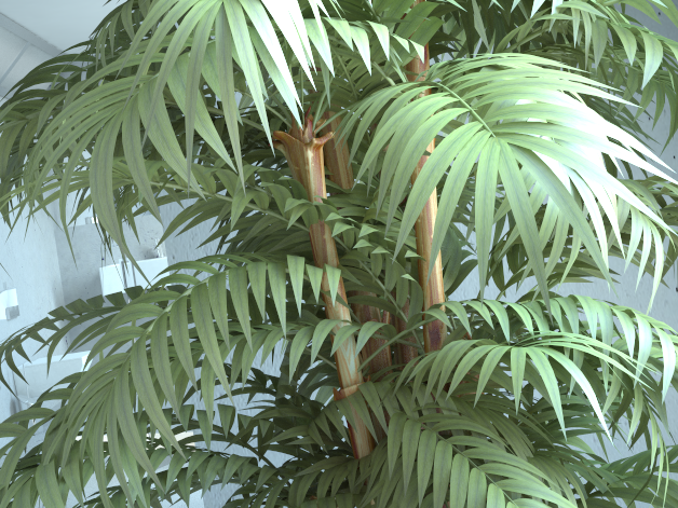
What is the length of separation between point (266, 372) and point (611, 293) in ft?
2.48

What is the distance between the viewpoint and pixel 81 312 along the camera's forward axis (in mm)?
1031

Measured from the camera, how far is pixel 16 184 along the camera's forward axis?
115 centimetres

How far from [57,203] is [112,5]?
17.3 inches

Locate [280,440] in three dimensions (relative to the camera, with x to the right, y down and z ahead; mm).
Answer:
(-62, 195, 1017)

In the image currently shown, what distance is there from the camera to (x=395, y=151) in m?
0.57

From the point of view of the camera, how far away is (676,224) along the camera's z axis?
3.15 ft

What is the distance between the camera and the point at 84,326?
2052 mm

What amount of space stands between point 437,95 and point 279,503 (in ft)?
1.54

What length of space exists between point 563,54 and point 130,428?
591 mm

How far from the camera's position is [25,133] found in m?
0.93

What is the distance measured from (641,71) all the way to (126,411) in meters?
0.66

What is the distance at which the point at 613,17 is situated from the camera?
0.94 meters

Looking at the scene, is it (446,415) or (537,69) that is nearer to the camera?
(537,69)

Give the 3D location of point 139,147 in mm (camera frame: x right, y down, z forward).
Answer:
(-121, -65, 577)

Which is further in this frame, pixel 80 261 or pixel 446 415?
pixel 80 261

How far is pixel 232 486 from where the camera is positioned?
2.06 meters

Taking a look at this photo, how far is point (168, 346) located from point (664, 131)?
1.49 meters

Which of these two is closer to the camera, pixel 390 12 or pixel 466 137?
pixel 466 137

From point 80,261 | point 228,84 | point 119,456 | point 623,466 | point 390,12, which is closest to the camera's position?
point 228,84

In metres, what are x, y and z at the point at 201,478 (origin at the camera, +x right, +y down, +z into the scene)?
(-0.13, 0.21, 0.90)

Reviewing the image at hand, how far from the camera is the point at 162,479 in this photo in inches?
34.6

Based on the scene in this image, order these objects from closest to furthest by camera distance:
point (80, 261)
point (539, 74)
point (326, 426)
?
1. point (539, 74)
2. point (326, 426)
3. point (80, 261)
